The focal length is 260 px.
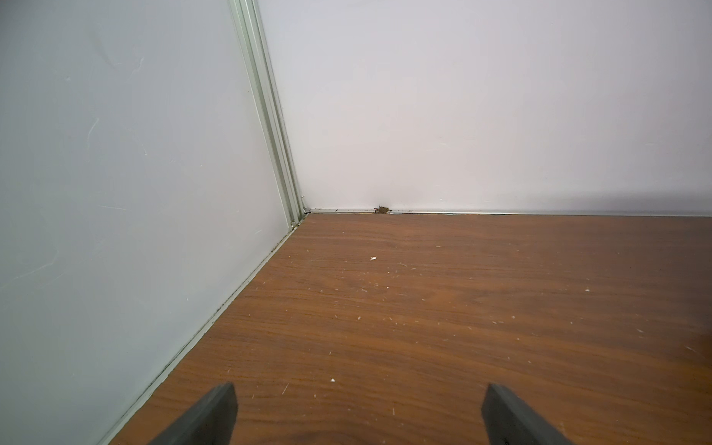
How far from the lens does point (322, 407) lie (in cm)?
19.1

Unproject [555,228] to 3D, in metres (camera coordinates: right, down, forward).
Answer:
(0.290, 0.010, 0.378)

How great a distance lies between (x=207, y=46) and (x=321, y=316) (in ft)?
1.183

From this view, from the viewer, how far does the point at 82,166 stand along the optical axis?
0.744 feet

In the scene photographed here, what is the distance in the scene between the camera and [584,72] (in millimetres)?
363

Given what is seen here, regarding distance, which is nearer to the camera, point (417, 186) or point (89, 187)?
point (89, 187)

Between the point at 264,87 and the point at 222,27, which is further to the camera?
the point at 264,87

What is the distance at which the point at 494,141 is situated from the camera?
0.428m

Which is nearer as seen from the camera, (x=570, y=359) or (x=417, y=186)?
(x=570, y=359)

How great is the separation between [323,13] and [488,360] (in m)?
0.483

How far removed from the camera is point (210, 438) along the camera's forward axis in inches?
2.83

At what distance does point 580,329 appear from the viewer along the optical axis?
230 mm

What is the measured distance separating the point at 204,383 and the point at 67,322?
0.125m

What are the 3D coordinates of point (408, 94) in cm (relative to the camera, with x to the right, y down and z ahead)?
(8.4, -19.1, 43.1)

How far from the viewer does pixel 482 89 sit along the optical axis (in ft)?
1.318

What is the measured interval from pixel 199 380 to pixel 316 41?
0.465 metres

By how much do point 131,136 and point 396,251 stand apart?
325mm

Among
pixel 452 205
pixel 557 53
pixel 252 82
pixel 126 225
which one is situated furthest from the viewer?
pixel 452 205

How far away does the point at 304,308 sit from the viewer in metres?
0.286

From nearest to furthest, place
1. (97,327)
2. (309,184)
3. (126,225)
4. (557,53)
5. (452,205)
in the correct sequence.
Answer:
(97,327)
(126,225)
(557,53)
(452,205)
(309,184)

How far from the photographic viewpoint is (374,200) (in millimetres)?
528

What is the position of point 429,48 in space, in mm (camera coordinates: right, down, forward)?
(108, -237, 398)

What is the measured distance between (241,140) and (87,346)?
0.297m
